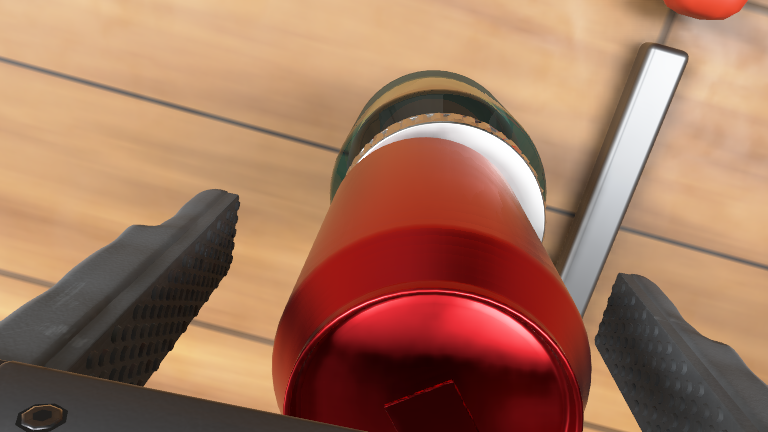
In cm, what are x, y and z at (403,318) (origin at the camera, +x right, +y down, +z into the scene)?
(0.3, 1.8, 11.1)

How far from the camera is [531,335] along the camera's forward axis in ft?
0.367

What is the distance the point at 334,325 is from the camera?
0.358 feet

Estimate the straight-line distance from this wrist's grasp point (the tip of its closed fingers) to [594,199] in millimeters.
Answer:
186

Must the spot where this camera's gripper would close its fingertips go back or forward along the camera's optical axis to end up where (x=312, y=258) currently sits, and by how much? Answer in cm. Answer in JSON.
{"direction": "back", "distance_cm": 4.8}

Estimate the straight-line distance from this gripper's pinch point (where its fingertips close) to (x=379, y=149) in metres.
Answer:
0.044

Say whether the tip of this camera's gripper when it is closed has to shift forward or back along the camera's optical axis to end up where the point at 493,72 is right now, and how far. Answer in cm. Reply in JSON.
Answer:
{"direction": "forward", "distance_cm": 15.3}

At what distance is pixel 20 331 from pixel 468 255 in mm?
74

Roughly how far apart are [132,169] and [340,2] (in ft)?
0.502

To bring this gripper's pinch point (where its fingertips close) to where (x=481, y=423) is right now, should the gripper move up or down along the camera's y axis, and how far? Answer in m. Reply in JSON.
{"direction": "down", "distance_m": 0.023}

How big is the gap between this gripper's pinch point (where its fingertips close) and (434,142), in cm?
4.2

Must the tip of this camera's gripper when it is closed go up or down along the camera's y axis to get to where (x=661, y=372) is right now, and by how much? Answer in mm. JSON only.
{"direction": "down", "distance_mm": 20}

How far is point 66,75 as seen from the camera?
349 mm

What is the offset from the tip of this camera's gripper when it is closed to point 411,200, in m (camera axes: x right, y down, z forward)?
(-0.005, -0.019, -0.048)

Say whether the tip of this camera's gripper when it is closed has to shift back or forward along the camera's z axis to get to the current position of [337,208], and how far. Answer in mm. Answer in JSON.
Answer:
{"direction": "back", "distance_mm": 21}

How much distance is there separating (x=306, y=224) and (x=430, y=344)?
263 millimetres

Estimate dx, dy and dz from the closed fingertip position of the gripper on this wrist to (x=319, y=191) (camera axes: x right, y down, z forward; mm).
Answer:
(-48, -30, 178)

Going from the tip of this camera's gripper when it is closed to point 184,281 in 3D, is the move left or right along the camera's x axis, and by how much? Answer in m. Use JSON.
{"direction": "left", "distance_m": 0.055}

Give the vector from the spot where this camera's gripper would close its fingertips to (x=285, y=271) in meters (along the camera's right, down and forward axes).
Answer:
(-0.070, 0.018, 0.194)

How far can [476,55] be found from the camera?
1.101 ft
